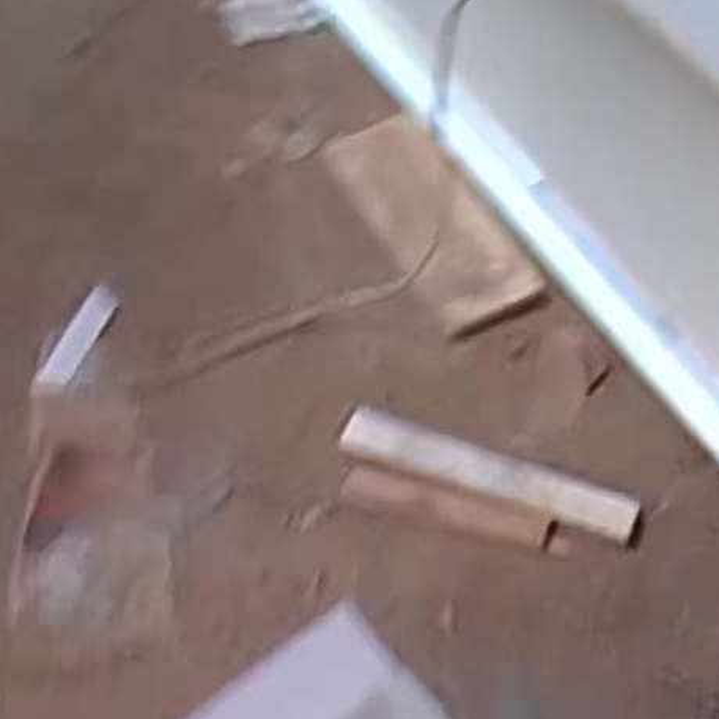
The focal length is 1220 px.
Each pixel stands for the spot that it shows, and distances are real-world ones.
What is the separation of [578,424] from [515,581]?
217 millimetres

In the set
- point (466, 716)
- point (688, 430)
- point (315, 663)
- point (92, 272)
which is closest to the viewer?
point (315, 663)

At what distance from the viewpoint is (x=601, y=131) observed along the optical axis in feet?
3.925

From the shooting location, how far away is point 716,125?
3.875ft

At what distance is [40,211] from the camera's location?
73.49 inches

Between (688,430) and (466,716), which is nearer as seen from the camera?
(466,716)

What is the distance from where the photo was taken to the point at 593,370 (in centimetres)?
156.8

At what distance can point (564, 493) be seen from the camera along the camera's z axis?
149.7 centimetres

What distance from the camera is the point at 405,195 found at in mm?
1777

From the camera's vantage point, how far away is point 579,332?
1.624m

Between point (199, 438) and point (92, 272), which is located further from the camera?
point (92, 272)

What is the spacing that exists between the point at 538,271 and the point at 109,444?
645 mm

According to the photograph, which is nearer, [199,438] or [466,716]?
[466,716]

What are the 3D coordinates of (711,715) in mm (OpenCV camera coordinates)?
(394, 398, 1339)

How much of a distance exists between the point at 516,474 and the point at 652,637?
0.262 metres

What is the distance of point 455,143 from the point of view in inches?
73.37

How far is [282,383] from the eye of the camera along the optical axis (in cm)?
163.0

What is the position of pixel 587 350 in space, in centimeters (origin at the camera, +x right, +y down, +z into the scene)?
(30.3, -1.2, 159.6)

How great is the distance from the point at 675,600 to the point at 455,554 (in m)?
0.268

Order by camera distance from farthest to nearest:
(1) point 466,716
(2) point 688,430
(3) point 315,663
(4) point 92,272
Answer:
(4) point 92,272 → (2) point 688,430 → (1) point 466,716 → (3) point 315,663

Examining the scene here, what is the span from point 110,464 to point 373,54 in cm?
80.0

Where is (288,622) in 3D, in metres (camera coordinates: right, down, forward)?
(-0.081, 0.312, 1.479)

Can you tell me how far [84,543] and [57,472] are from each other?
0.297 metres
